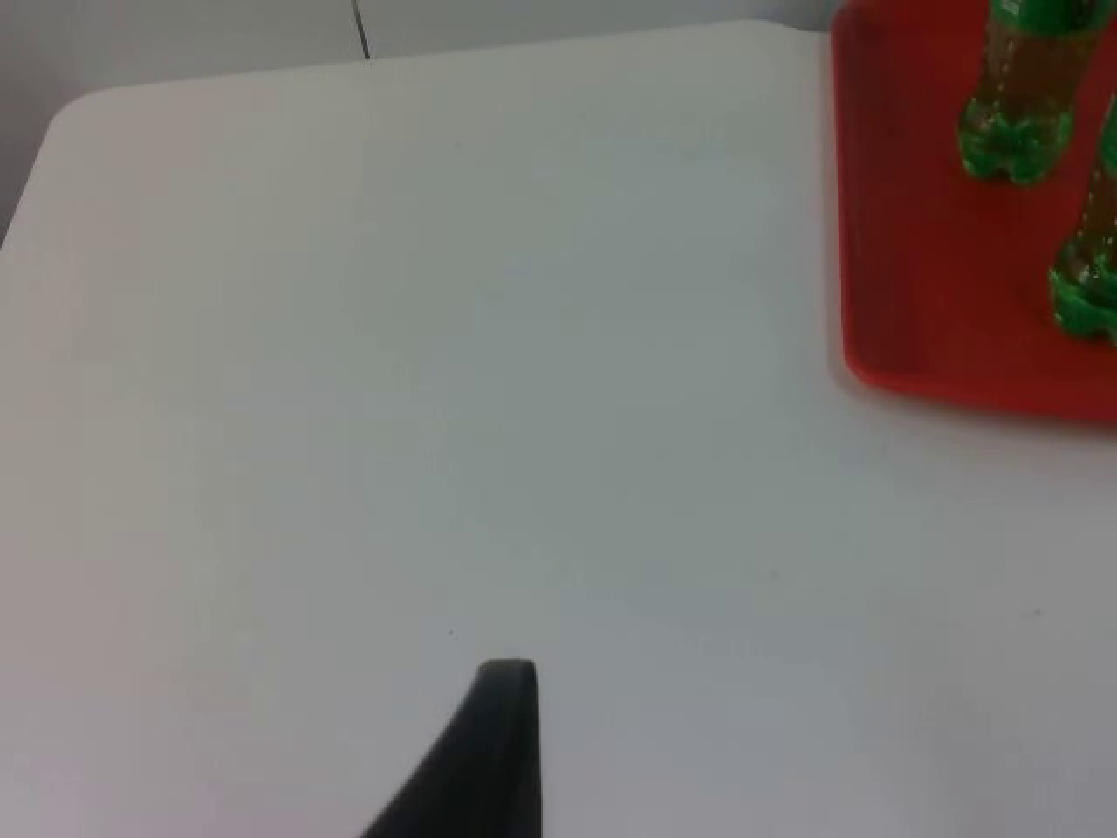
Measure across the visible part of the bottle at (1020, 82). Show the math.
Actual span ≈ 4.9 cm
Edge pixels: (981, 72), (1074, 97)
Apparent span = sqrt((1074 - 981)^2 + (97 - 72)^2) = 96 px
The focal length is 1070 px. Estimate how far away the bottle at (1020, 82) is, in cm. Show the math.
Distance = focal length * actual span / apparent span = 1070 * 4.9 / 96 = 54.6 cm
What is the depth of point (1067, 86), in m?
0.563
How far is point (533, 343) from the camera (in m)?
0.556
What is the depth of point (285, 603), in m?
0.466
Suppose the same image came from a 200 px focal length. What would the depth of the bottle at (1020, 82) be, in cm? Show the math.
Distance = focal length * actual span / apparent span = 200 * 4.9 / 96 = 10.2 cm
